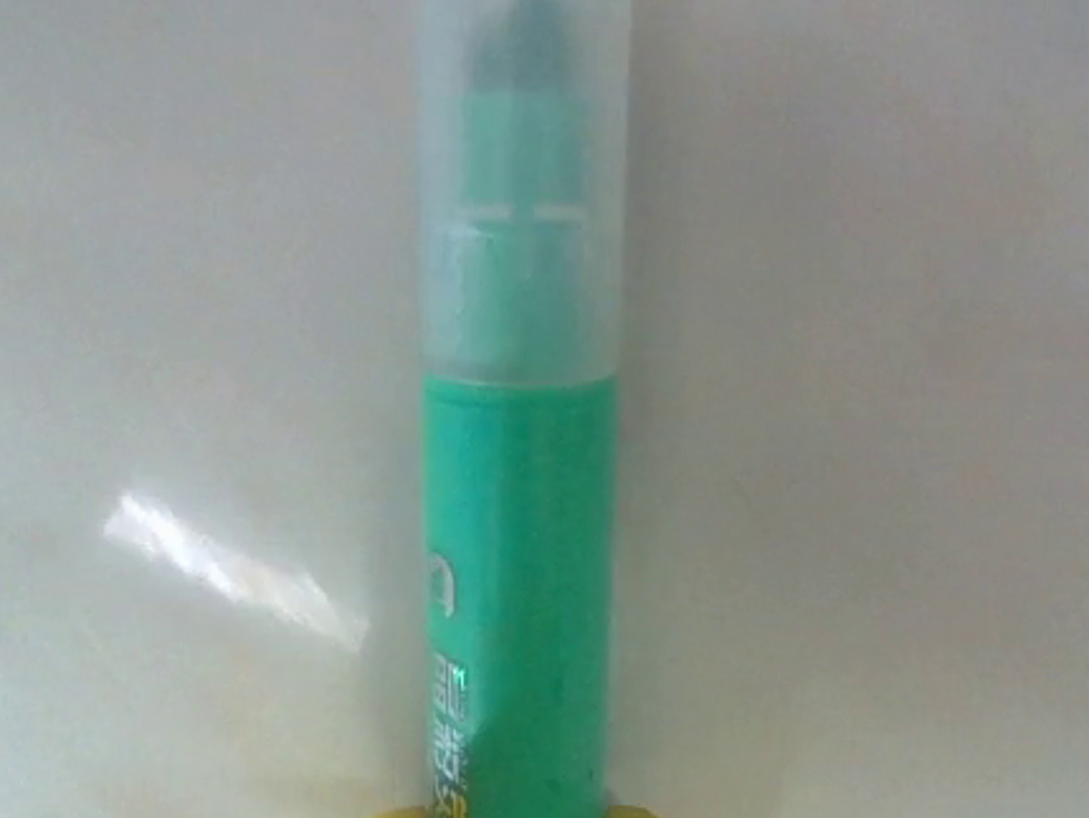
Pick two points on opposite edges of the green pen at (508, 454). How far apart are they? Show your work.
Actual size ≈ 1.5 cm
Opposite edges: (423, 452), (613, 458)
Size in pixels = √((613 − 423)² + (458 − 452)²) = 190 px
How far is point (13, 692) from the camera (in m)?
0.100
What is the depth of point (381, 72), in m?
0.078
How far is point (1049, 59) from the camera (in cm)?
7.2
